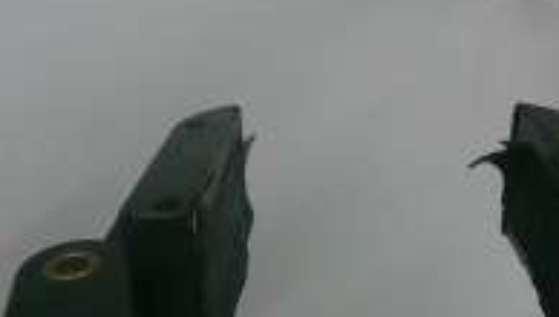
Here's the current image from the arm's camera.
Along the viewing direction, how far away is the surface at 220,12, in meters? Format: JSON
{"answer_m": 0.203}
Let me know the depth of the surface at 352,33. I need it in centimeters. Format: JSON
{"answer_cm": 20.5}
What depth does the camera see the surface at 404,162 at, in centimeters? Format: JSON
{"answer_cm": 19.0}
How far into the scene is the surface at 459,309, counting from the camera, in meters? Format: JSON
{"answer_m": 0.176}
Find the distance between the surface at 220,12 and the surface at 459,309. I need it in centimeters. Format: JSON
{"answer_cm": 11.7}
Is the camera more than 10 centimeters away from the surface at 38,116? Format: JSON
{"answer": true}
